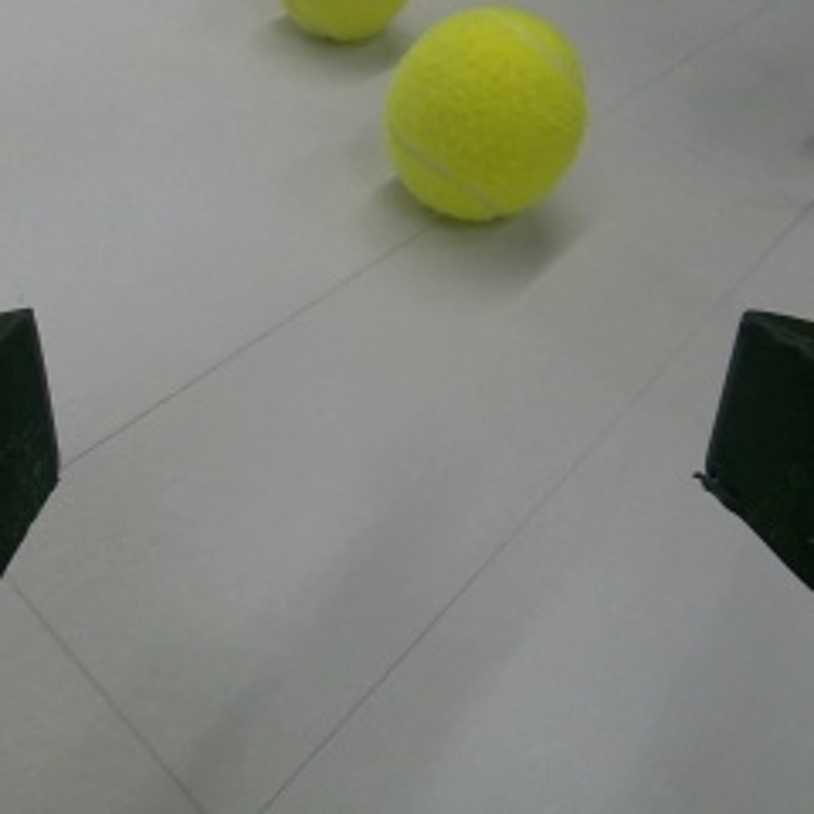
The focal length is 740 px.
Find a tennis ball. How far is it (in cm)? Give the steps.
Position in the image: (486, 86)
Opposite edges: (384, 113), (585, 113)
Apparent span = 585 − 384 = 201 px
Physical span ≈ 6.3 cm
Depth = focal length × physical span ÷ apparent span = 740 × 6.3 ÷ 201 = 23.2 cm
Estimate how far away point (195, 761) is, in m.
0.141
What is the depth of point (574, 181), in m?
0.287
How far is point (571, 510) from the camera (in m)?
0.188
